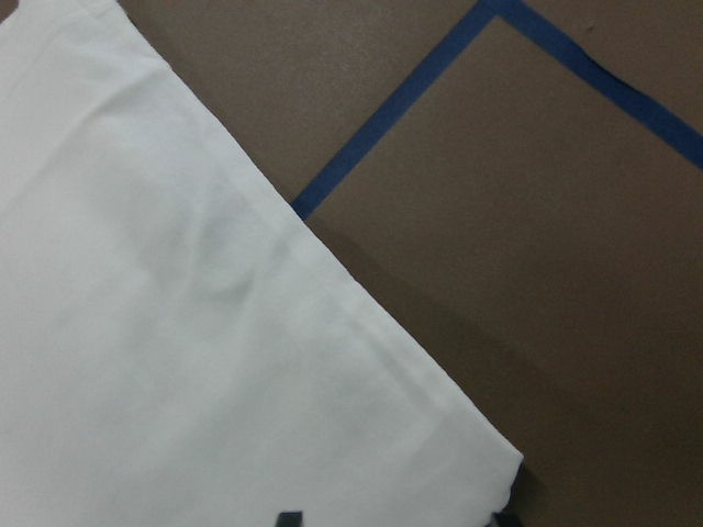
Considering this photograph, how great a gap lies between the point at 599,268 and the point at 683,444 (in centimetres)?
6.7

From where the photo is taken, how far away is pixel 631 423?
0.597 feet

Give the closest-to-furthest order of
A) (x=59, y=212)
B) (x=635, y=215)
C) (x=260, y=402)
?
(x=635, y=215) → (x=260, y=402) → (x=59, y=212)

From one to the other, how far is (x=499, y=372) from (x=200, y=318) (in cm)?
12.6

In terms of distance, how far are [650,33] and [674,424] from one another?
0.146m

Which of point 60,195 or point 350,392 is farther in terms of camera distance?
point 60,195

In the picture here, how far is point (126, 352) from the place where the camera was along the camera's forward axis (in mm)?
227

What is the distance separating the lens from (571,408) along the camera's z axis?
0.614ft

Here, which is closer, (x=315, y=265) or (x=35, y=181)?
(x=315, y=265)

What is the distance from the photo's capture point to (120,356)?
227 mm

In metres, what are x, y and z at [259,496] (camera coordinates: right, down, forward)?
(-0.038, 0.097, 0.208)

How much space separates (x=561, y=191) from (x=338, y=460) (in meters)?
0.137

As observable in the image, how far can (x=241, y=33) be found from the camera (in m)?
0.237

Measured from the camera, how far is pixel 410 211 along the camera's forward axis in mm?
209

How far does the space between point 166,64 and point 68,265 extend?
0.106m

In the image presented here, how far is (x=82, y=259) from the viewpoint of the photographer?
235mm

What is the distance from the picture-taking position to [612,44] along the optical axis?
0.197 m

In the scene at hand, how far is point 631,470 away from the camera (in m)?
0.180

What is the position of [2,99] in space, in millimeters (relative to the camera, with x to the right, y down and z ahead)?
(-181, -84, 261)

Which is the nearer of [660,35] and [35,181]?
[660,35]

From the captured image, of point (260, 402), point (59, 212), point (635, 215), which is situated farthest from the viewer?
point (59, 212)

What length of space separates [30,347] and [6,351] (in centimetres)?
1.6

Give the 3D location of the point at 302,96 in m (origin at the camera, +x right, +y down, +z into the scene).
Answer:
(-0.022, -0.074, 0.226)
